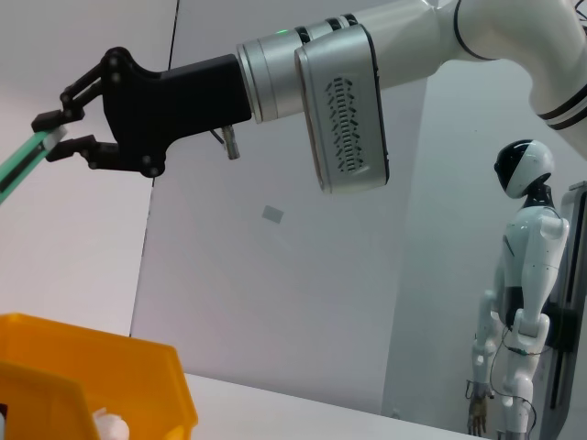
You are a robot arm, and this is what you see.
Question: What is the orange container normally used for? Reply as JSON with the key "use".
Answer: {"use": "holding and storing items"}

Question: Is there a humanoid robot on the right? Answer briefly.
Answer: Yes, there is.

Question: How far off is the spot at pixel (473,247) from whoever took this picture (m)?
Answer: 2.44 meters

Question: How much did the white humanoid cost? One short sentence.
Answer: I can't tell its price from the photo.

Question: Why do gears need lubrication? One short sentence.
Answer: Lubrication reduces friction and wear between the gear teeth.

